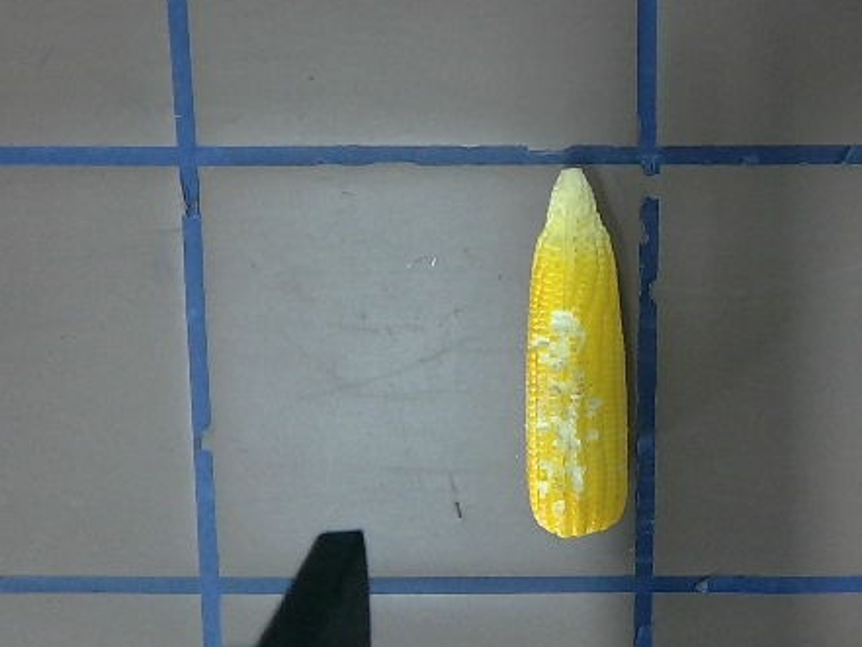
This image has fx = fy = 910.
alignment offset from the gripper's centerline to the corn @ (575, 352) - 10 mm to the left, 37 mm down.
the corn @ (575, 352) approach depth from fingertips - 281 mm.
